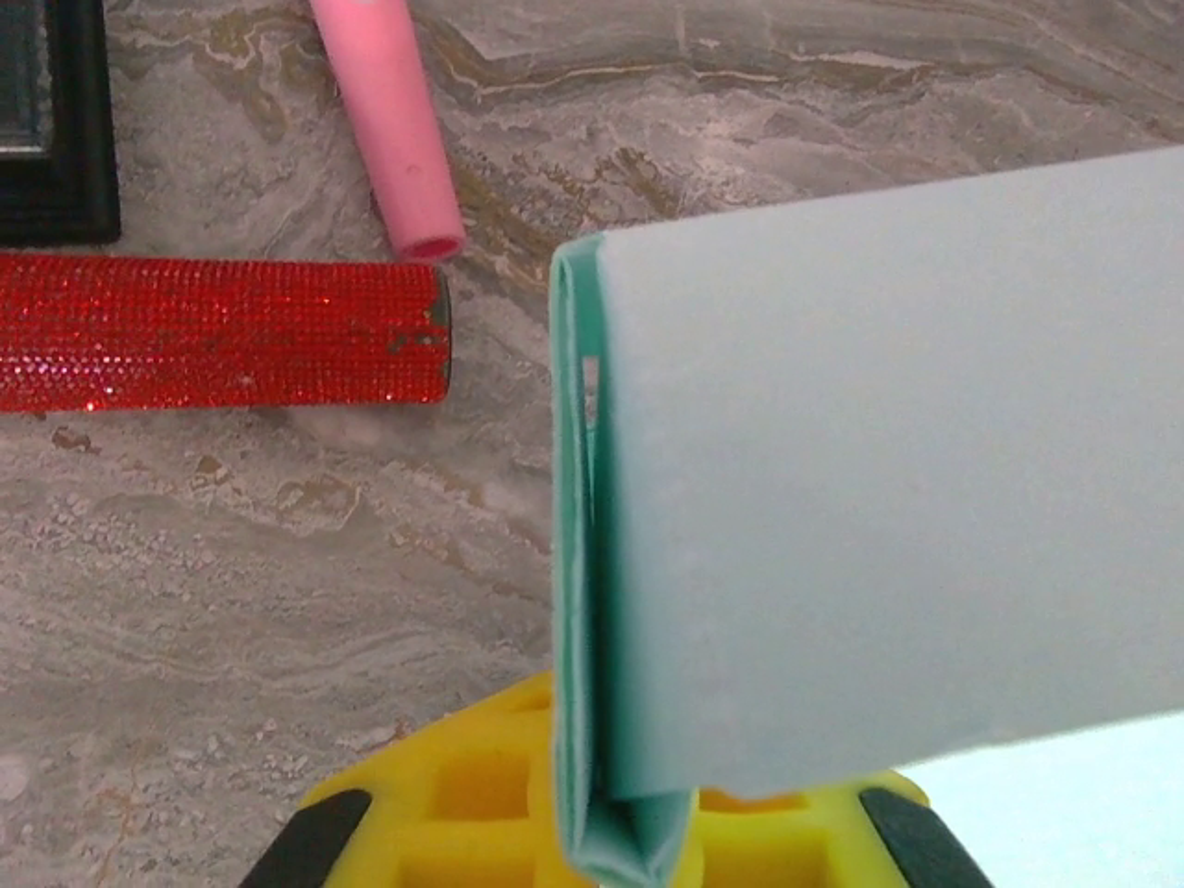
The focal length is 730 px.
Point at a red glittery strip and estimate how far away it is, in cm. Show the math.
Location: (100, 332)
Edge pixels: (225, 261), (225, 406)
Apparent span = 406 - 261 = 145 px
Physical span ≈ 3.6 cm
Depth = focal length × physical span / apparent span = 730 × 3.6 / 145 = 18.1 cm
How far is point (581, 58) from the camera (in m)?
0.265
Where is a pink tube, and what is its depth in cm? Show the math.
Location: (367, 36)
Edge pixels: (355, 137), (434, 111)
Apparent span = √((434 - 355)² + (137 - 111)²) = 83 px
Physical span ≈ 2.5 cm
Depth = focal length × physical span / apparent span = 730 × 2.5 / 83 = 22.0 cm
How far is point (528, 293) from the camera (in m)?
0.237
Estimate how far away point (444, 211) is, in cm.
21.4
